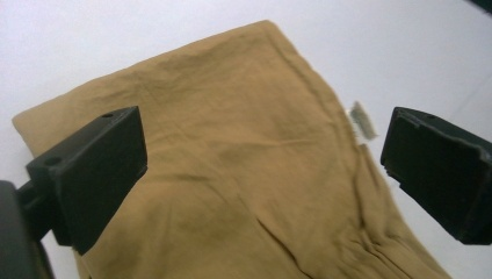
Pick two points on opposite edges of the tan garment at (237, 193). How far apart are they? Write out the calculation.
True size: about 16.5 cm
Edges: (78, 264), (357, 141)
Size in the image = sqrt((357 - 78)^2 + (264 - 141)^2) = 305 px
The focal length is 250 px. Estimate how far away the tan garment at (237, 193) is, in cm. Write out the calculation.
Depth = focal length * true size / size in the image = 250 * 16.5 / 305 = 13.5 cm
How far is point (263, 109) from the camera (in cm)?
16.4
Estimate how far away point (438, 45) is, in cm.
26.4
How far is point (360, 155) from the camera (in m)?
0.153
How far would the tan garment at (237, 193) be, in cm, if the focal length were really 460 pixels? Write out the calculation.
Depth = focal length * true size / size in the image = 460 * 16.5 / 305 = 24.9 cm
